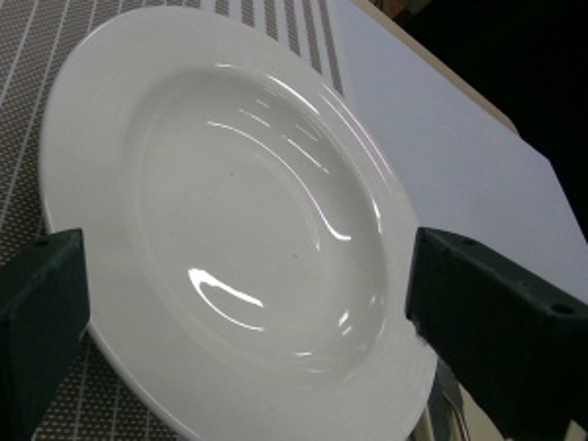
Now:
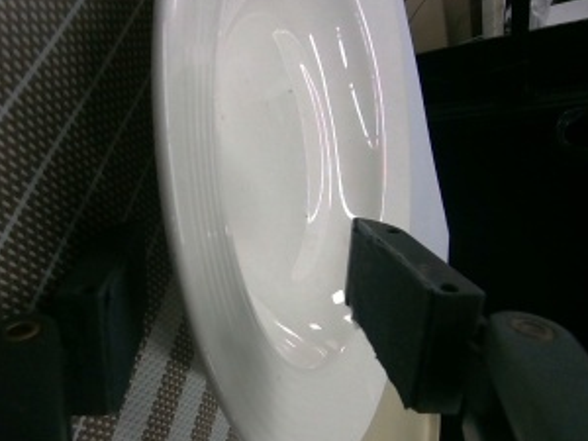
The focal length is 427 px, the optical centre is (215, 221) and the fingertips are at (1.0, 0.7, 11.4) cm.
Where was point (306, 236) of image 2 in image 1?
[306, 271]
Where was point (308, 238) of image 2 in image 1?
[310, 271]
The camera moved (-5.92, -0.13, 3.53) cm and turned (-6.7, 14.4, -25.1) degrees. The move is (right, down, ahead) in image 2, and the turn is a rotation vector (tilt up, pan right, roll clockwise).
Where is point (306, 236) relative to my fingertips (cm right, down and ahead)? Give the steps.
Same point in image 1: (306, 271)
Lens distortion: small
With the camera's turn undone = (306, 271) rotated by (6.7, -14.4, 25.1) degrees = (182, 232)
Shift in x = 182 - 306 = -124 px
Pixels from centre = 182 - 215 = -33 px
Depth = (focal length * move right - pixels from centre * move ahead) / shift = (427 * (-5.92) - (-33) * 3.53) / (-124) = (-2527.84 - (-116.49)) / (-124) = -2411.35 / (-124) = 19.4 cm
Right of the camera = (x - centre x) * depth / focal length = (306 - 215) * 19.4 / 427 = 4.1 cm
Down from the camera = (y - centre y) * depth / focal length = (236 - 221) * 19.4 / 427 = 0.7 cm
From the fingertips = (right, down, depth) - fingertips = (4.1, 0.7, 19.4) - (1.0, 0.7, 11.4) = (3.1, 0.0, 8.0) cm
Is that point where the fingertips would close? no
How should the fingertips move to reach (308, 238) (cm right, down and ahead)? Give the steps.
Same point in image 1: (310, 271)
Lens distortion: small
With the camera's turn undone = (310, 271) rotated by (6.7, -14.4, 25.1) degrees = (185, 233)
Shift in x = 185 - 308 = -123 px
Pixels from centre = 185 - 215 = -30 px
Depth = (focal length * move right - pixels from centre * move ahead) / shift = (427 * (-5.92) - (-30) * 3.53) / (-123) = (-2527.84 - (-105.9)) / (-123) = -2421.94 / (-123) = 19.7 cm
Right of the camera = (x - centre x) * depth / focal length = (308 - 215) * 19.7 / 427 = 4.3 cm
Down from the camera = (y - centre y) * depth / focal length = (238 - 221) * 19.7 / 427 = 0.8 cm
From the fingertips = (right, down, depth) - fingertips = (4.3, 0.8, 19.7) - (1.0, 0.7, 11.4) = (3.3, 0.1, 8.3) cm
Is that point where the fingertips would close? no
